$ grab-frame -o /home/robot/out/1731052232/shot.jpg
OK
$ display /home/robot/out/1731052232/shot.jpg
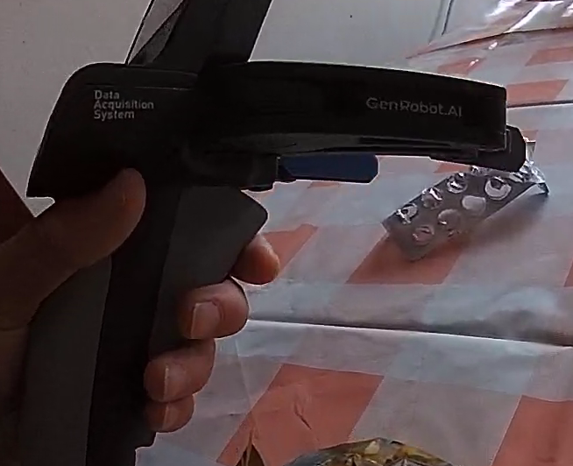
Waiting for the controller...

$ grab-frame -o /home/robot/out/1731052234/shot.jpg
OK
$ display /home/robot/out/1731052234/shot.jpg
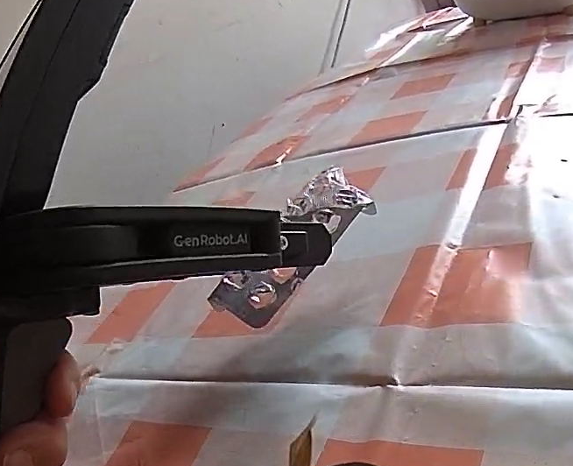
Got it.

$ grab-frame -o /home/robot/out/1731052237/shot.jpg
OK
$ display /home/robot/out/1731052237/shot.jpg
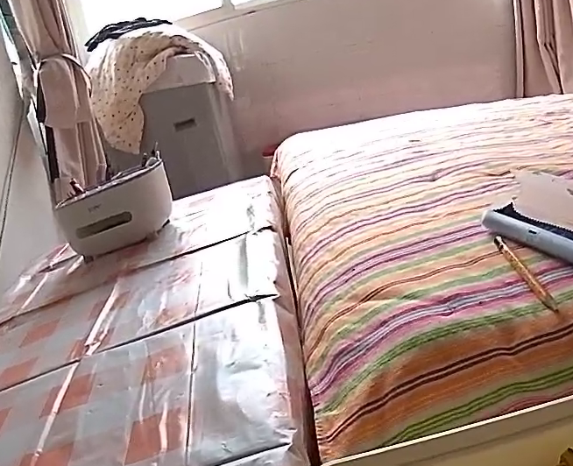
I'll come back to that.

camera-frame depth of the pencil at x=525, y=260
About 0.462 metres
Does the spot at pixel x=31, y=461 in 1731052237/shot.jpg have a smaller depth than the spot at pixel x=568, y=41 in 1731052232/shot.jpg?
Yes
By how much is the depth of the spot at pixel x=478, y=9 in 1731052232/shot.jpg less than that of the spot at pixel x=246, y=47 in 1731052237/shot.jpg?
1.536 metres
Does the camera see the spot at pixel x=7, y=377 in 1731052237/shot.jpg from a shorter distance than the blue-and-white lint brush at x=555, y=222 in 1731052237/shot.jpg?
No
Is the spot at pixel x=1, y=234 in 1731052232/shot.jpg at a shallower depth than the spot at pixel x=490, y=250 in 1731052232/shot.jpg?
No
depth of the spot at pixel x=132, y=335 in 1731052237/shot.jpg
About 0.565 metres
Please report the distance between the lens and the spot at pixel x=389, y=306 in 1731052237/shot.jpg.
About 0.454 metres
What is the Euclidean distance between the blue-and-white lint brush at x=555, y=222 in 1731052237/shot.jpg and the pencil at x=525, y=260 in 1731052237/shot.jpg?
About 0.057 metres
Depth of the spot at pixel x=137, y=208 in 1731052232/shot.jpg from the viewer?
About 0.141 metres
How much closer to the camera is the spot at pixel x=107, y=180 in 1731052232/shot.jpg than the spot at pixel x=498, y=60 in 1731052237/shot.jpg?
2.625 metres
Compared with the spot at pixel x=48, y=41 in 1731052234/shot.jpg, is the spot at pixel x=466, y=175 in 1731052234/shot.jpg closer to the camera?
No
